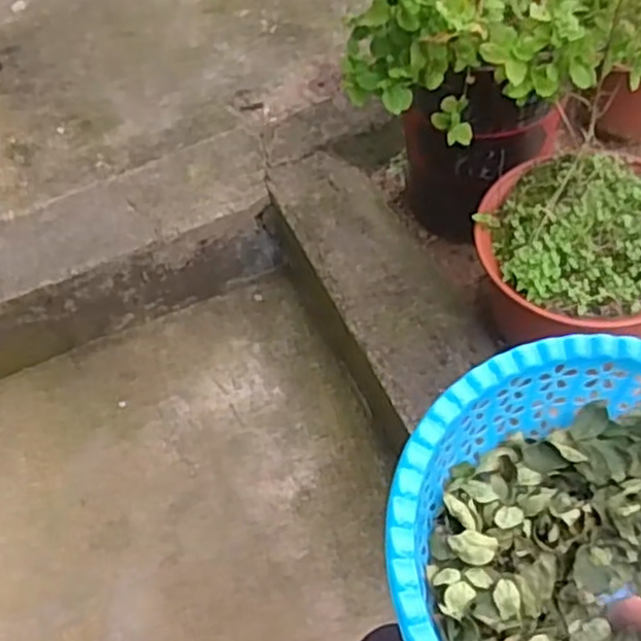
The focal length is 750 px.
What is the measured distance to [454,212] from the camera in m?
1.38

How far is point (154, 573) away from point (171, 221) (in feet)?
2.13

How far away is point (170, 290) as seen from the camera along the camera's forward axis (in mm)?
1537

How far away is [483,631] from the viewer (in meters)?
0.55

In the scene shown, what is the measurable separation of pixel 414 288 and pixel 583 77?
431 mm

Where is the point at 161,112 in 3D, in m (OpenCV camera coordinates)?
(-0.594, -0.770, 2.832)

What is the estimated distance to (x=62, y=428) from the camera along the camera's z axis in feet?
4.76

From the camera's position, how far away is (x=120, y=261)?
4.651 feet

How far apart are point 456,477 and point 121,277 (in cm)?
99.1

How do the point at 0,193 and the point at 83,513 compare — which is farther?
the point at 0,193

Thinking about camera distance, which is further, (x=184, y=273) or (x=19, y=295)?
(x=184, y=273)

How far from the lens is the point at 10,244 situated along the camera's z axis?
4.781ft

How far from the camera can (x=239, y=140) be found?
1.54m

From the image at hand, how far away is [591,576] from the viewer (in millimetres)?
597

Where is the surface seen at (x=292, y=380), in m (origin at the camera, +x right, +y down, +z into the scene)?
(-0.057, 0.122, 1.490)

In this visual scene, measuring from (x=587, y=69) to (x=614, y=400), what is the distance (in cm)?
52.0

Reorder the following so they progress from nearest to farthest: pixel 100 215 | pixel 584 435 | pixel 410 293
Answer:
1. pixel 584 435
2. pixel 410 293
3. pixel 100 215

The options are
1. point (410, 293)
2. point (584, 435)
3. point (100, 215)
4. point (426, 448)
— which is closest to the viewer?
point (426, 448)

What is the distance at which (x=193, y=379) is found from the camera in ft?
4.97

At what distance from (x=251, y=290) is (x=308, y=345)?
7.34 inches

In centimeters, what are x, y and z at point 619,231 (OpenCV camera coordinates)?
(41.9, -12.4, 105.5)

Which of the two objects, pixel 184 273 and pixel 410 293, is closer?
pixel 410 293

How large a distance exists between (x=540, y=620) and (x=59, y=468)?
1067mm
